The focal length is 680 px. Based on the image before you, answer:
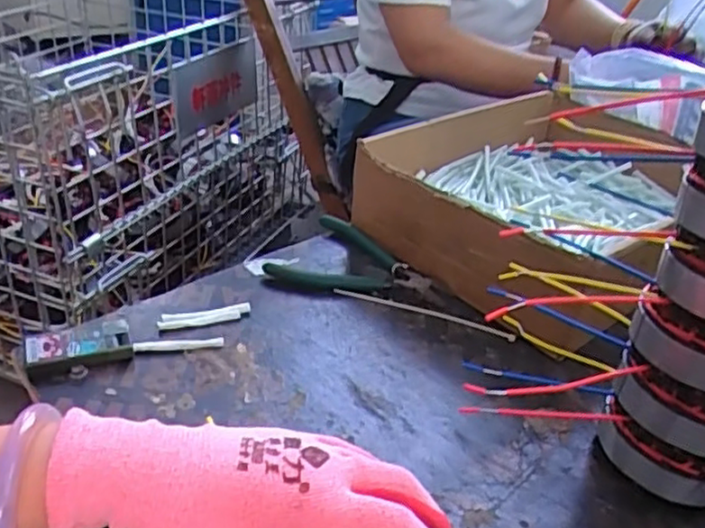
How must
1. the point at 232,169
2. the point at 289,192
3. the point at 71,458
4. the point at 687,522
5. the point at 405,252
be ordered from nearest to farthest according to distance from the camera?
the point at 71,458, the point at 687,522, the point at 405,252, the point at 232,169, the point at 289,192

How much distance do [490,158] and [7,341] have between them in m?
0.829

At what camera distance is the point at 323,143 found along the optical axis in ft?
3.967

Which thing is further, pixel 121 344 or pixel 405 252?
pixel 405 252

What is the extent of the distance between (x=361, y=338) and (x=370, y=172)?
15.8cm

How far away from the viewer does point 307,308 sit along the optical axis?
1.756 ft

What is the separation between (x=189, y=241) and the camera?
1.240m

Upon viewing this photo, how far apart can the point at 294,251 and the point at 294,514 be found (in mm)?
357

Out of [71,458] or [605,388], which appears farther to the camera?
[605,388]

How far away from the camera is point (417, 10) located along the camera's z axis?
950 millimetres

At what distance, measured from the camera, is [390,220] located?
0.586m

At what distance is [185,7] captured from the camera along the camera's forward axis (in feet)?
5.661

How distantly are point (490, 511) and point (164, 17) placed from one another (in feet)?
4.861

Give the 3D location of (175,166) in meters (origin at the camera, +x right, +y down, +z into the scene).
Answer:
(-0.301, -0.166, 1.152)

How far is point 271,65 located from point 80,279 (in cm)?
54.6

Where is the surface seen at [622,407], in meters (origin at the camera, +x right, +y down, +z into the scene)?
(0.163, 0.087, 0.410)

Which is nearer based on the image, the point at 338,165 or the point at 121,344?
the point at 121,344

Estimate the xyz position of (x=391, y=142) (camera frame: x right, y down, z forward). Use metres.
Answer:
(0.036, -0.111, 0.618)

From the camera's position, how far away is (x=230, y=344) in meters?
0.487

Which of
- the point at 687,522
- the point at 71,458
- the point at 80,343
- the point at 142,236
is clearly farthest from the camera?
the point at 142,236

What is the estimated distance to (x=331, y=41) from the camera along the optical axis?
1317 millimetres

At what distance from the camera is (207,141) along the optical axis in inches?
49.60

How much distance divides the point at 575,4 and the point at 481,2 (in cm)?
25.4
